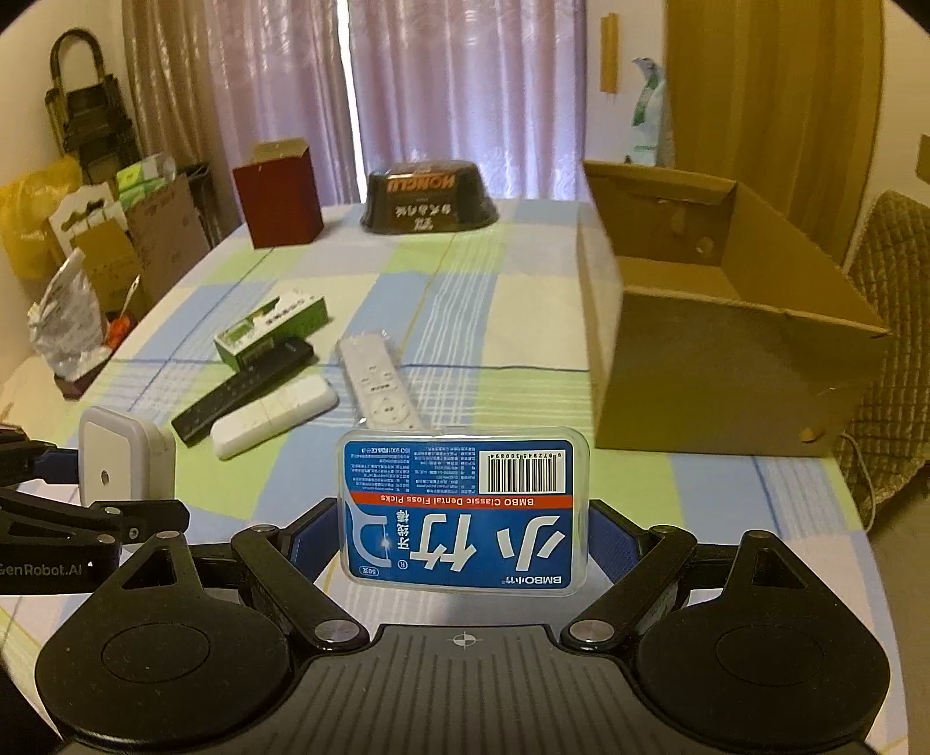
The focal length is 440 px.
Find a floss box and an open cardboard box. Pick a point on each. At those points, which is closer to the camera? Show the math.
Floss box: at (465, 510), depth ≈ 11.7 cm
Open cardboard box: at (716, 373), depth ≈ 23.5 cm
Depths: 11.7 < 23.5
Answer: floss box
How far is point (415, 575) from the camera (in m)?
0.12
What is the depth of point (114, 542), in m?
0.11
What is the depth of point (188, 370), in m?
0.40
